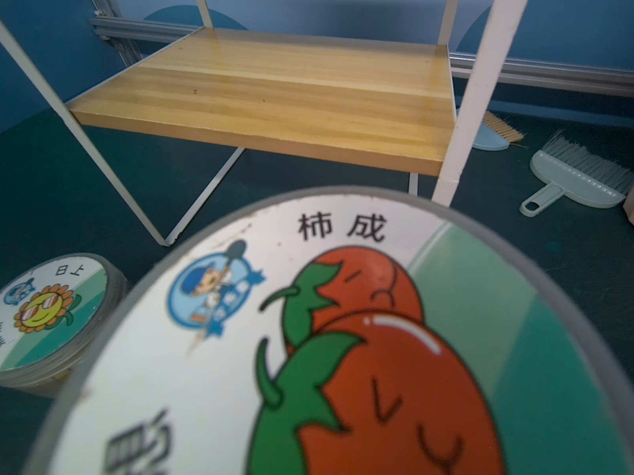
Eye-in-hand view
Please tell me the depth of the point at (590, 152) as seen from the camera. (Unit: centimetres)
~39.7 centimetres

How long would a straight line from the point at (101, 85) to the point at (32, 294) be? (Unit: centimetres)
~16.9 centimetres

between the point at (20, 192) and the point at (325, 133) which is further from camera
the point at (20, 192)

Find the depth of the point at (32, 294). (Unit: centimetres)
~21.0 centimetres

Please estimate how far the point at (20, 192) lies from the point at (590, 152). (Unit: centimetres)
~87.9 centimetres

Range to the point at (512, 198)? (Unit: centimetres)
~36.1 centimetres

